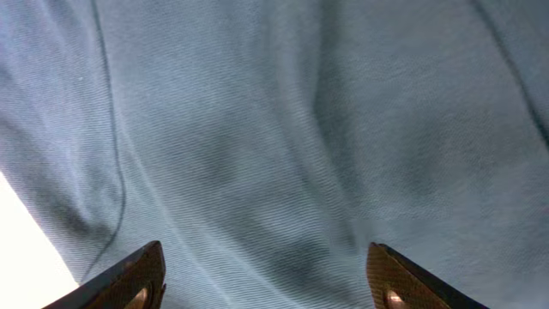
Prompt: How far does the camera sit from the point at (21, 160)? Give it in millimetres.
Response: 174

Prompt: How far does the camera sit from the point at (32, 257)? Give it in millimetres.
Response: 179

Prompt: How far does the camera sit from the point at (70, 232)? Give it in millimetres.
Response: 173

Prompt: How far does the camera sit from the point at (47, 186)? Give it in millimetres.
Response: 173

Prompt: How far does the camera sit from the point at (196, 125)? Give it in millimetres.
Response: 131

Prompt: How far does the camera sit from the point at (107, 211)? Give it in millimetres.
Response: 169

